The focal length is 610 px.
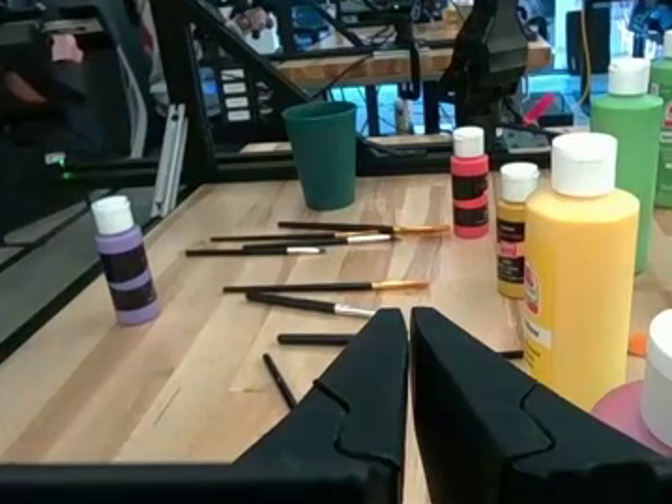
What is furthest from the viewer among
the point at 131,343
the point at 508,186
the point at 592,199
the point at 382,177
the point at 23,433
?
the point at 382,177

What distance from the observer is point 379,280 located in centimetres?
51.3

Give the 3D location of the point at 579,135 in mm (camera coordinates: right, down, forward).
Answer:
(108, -51, 264)

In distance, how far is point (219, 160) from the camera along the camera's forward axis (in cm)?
84.1

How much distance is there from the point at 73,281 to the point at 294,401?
29.3 cm

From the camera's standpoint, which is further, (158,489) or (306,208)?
(306,208)

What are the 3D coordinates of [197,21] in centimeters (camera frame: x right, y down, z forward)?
(-16.4, -27.4, 72.4)

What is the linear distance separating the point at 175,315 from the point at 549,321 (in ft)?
1.039

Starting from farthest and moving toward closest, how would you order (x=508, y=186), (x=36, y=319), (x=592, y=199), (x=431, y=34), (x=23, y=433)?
(x=431, y=34) → (x=36, y=319) → (x=508, y=186) → (x=23, y=433) → (x=592, y=199)

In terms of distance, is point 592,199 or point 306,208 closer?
point 592,199

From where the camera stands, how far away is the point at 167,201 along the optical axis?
72.9 centimetres

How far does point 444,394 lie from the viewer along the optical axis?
0.082 meters

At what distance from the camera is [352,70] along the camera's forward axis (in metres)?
1.735

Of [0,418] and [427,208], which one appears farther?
[427,208]

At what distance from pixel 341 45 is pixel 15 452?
5.784 ft

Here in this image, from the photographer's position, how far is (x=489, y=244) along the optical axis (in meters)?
0.552

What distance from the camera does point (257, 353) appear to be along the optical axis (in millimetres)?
436

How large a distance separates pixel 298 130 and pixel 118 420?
1.166 ft

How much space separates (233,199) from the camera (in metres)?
0.742

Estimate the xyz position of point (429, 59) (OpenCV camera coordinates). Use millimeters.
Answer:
(265, -543, 1693)

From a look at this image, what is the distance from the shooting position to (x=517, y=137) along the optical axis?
747 mm

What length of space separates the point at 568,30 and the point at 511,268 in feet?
12.493

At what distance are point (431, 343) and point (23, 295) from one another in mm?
561
